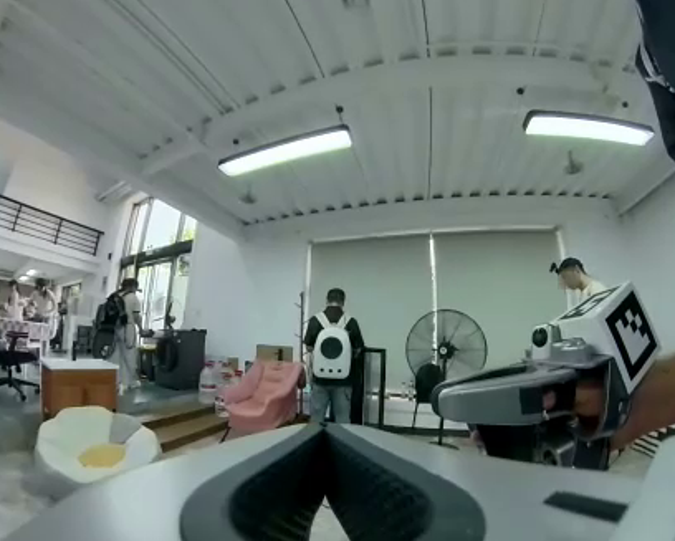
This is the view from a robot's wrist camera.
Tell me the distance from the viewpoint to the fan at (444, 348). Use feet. Around 7.6 feet.
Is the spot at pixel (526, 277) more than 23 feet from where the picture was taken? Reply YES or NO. NO
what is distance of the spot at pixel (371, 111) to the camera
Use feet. I'd estimate 6.5 feet.
